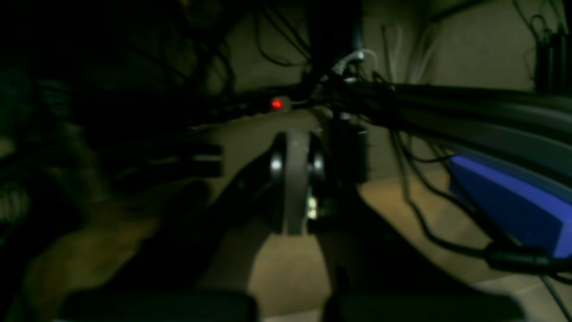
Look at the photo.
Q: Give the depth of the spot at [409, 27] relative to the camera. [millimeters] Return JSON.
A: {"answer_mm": 456}
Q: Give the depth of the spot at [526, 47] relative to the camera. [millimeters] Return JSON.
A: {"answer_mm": 476}
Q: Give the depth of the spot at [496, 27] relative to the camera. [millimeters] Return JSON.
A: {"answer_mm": 462}
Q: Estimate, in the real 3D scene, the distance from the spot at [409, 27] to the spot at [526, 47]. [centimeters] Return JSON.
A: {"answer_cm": 24.8}
